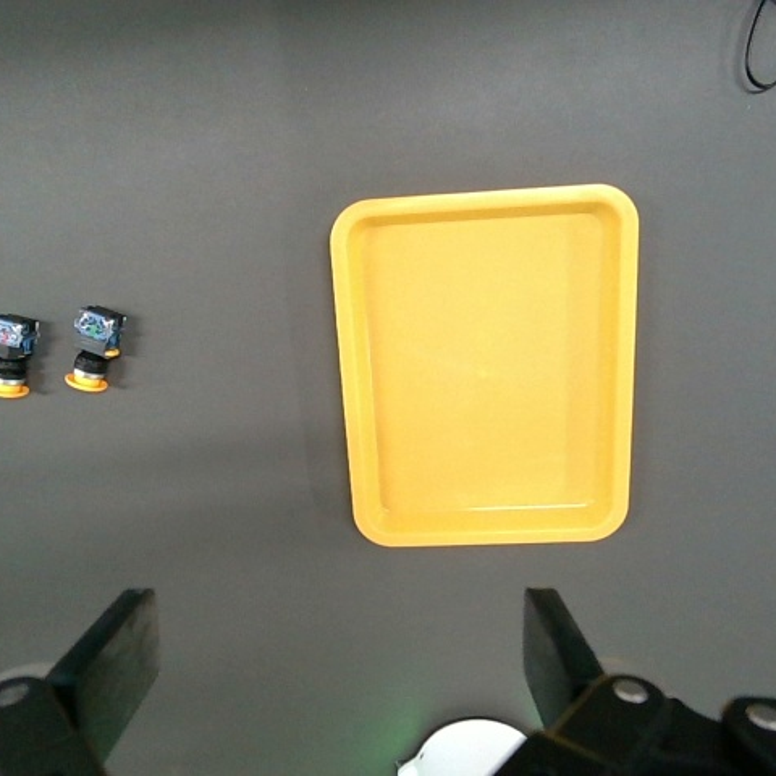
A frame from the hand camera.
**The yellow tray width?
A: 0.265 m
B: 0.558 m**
A

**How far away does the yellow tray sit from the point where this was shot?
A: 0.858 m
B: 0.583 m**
B

